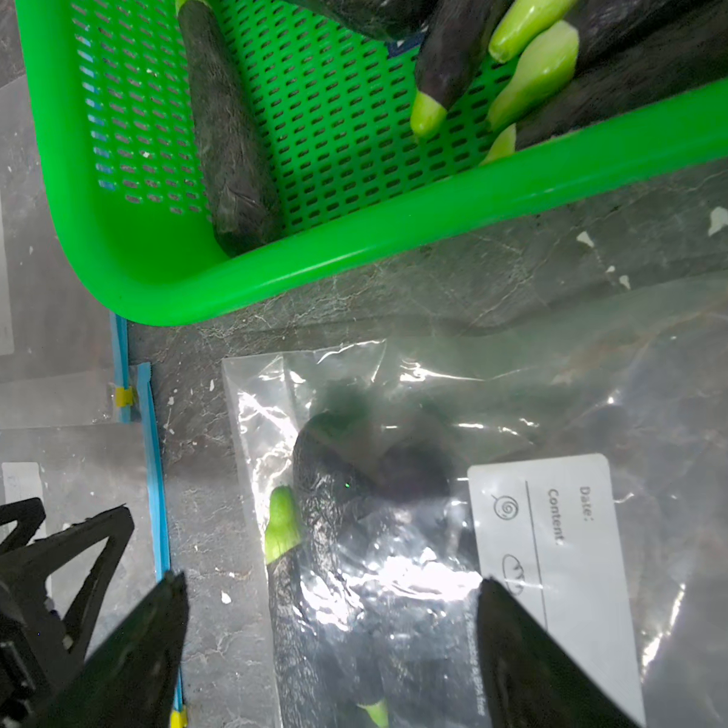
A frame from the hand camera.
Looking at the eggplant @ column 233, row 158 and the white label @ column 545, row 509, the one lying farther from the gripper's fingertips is the eggplant.
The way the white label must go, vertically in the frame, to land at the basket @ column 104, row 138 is up.
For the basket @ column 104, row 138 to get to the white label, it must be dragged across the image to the right.
